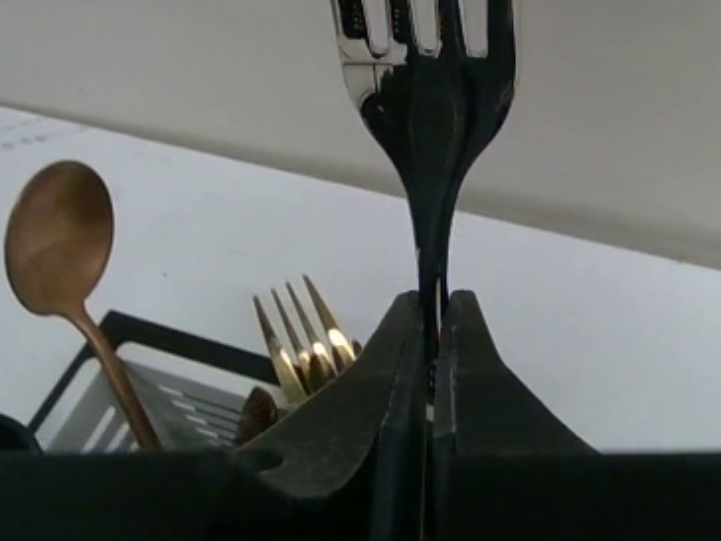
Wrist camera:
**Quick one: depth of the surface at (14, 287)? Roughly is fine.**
26cm

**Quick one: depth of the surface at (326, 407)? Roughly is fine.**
9cm

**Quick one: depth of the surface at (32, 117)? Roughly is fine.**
57cm

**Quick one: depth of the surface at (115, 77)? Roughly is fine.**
50cm

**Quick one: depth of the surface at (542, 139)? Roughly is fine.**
39cm

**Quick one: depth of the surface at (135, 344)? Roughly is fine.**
29cm

